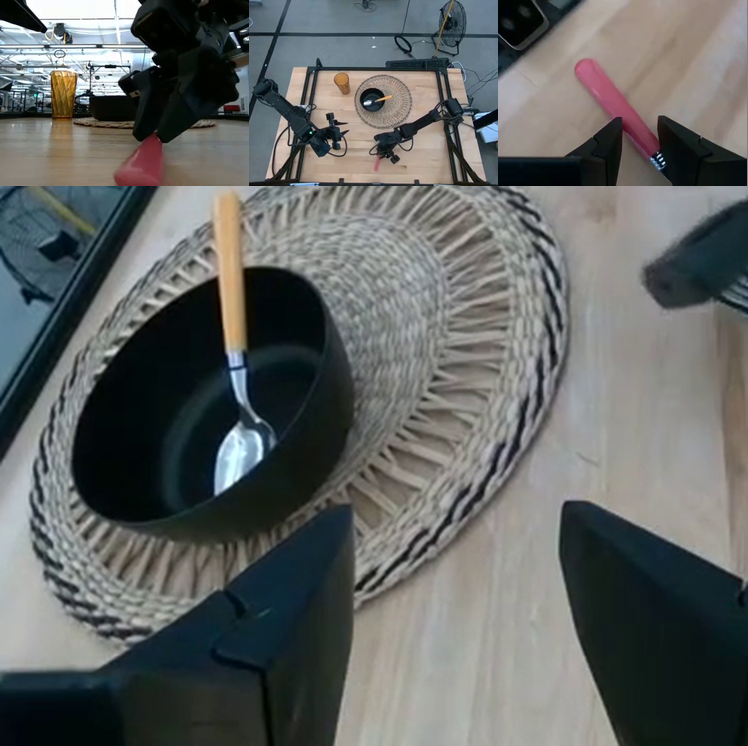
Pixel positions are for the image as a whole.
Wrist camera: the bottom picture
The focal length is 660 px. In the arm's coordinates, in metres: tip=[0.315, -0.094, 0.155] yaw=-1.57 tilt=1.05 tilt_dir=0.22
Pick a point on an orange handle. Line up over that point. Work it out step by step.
Orange handle: pixel (229, 278)
Spot straight below the gripper: (590, 737)
Offset right in the image ≈ -0.145 m
Offset up in the image ≈ 0.229 m
Image right, in the arm's axes = (cos(yaw), sin(yaw)) = (cos(-1.57), sin(-1.57)) = (0.001, -1.000)
Image up, in the arm's axes = (-sin(yaw), cos(yaw)) = (1.000, 0.001)
Move = offset right × image right + offset up × image up = -0.145 × (0.001, -1.000) + 0.229 × (1.000, 0.001) = (0.229, 0.145) m
Target = tip + move = (0.315, -0.094) + (0.229, 0.145) = (0.544, 0.051) m
Distance to move = √(0.229² + 0.145²) = 0.271 m
Lined up before the move (within 0.02 m)? 0.271 ≥ 0.02, so no
